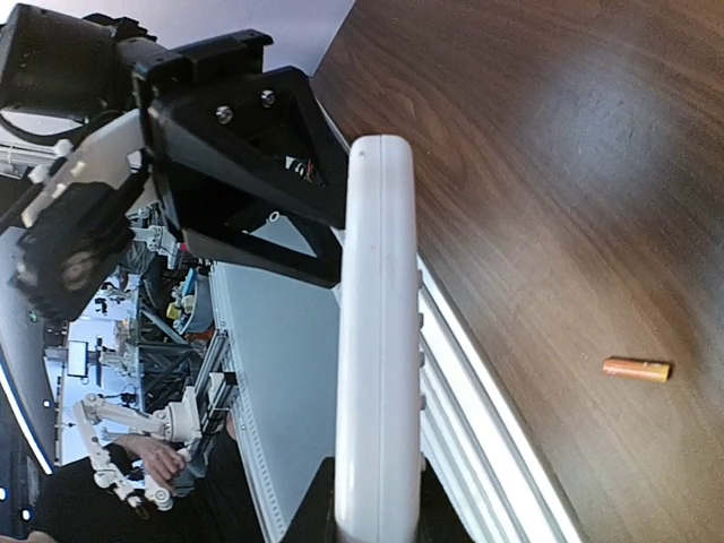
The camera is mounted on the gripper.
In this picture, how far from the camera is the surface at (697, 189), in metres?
Approx. 0.167 metres
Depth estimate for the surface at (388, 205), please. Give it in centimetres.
Approx. 8.2 centimetres
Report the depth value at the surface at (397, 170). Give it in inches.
Approx. 3.4 inches
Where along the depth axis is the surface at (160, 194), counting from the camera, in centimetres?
Approx. 15.9 centimetres
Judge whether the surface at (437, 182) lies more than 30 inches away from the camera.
No
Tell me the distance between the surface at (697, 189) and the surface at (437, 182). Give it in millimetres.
Approx. 228 millimetres
